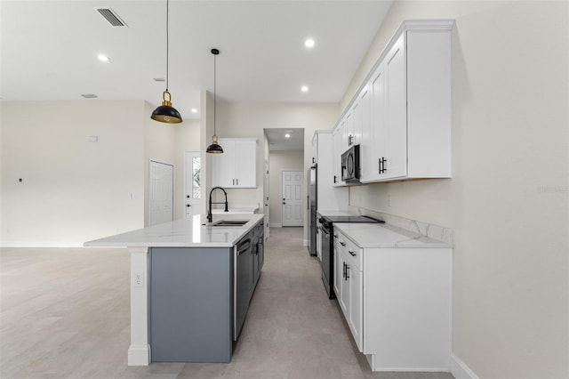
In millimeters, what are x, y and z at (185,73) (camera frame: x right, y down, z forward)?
(-1854, -2170, 4488)

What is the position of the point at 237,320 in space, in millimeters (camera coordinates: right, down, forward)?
(-392, 1103, 2018)

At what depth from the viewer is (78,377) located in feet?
5.65

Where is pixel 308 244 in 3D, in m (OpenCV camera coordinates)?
(0.56, 1.31, 5.74)

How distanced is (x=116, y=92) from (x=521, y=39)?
6624 mm

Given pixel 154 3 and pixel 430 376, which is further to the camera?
pixel 154 3

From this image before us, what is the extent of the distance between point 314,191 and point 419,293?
3167mm

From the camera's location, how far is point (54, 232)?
18.8 ft

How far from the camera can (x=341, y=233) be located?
238cm

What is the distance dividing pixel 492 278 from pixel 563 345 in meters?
0.39

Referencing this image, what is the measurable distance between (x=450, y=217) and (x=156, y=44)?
14.2 feet

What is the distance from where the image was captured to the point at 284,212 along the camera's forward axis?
9492 millimetres

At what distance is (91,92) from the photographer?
5289mm

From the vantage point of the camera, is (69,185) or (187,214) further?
(187,214)

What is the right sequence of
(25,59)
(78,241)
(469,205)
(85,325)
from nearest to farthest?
(469,205)
(85,325)
(25,59)
(78,241)

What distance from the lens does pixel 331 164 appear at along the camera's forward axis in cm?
468

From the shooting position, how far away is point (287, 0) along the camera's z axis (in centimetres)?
275

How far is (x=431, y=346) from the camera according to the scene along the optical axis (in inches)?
66.7

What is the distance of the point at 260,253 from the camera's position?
3.43 metres

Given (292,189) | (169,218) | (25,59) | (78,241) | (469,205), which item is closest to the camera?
(469,205)

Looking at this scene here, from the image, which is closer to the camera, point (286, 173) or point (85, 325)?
point (85, 325)

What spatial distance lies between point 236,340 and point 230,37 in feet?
12.3

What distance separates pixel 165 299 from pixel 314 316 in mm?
1513
